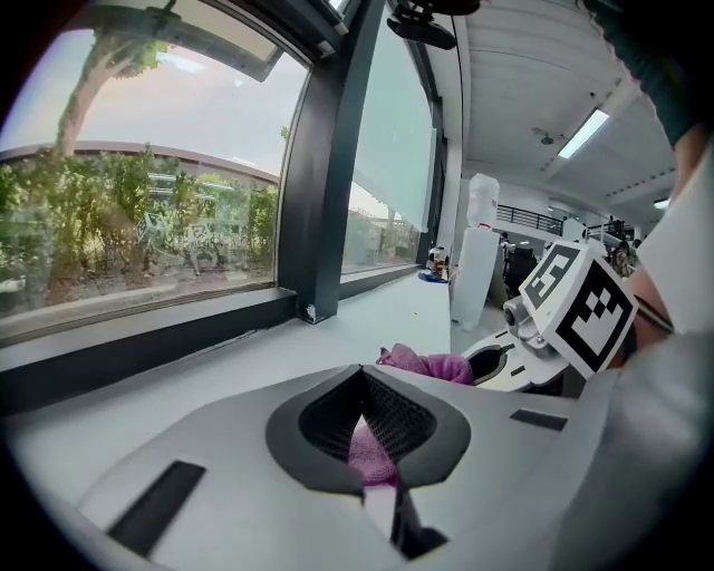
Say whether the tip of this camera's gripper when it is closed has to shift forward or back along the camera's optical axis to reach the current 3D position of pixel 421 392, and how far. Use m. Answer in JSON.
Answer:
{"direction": "back", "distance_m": 0.041}

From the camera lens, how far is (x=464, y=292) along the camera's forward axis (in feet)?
4.36

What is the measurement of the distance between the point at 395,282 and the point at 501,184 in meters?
4.14

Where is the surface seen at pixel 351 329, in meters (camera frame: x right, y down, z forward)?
(-0.013, 0.089, 0.328)

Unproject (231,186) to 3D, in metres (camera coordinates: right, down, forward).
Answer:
(-0.226, -0.175, 0.233)

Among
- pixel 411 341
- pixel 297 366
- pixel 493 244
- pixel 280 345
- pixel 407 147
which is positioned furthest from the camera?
pixel 493 244

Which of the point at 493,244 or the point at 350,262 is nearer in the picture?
the point at 350,262

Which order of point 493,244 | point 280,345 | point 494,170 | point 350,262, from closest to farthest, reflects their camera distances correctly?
point 280,345, point 350,262, point 493,244, point 494,170

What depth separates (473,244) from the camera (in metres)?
1.23

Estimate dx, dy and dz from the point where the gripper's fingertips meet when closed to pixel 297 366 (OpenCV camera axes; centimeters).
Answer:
(-9.0, 5.6, 9.6)

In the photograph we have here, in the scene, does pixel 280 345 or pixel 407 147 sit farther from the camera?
pixel 407 147

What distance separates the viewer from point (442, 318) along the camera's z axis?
1.491 ft

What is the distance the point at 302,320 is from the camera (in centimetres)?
32.3

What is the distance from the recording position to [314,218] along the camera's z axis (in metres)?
0.28

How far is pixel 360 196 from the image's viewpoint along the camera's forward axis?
600mm

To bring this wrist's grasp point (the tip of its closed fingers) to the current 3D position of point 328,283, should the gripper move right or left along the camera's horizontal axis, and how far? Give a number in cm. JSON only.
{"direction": "left", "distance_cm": 6.6}

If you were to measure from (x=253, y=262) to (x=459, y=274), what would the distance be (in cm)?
148.5

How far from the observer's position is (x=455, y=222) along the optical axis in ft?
7.43

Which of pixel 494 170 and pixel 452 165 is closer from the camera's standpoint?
pixel 452 165

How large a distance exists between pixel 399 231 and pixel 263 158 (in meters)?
0.95

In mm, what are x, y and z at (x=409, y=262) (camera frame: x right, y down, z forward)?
(482, -209, 1532)

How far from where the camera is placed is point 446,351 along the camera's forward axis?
11.42 inches

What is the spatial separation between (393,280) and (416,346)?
61.1cm

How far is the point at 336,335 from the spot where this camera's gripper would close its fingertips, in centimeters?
19.8

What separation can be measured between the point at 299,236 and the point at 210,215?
16.3cm

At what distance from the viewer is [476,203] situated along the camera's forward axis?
1190mm

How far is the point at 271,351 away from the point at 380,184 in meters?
0.77
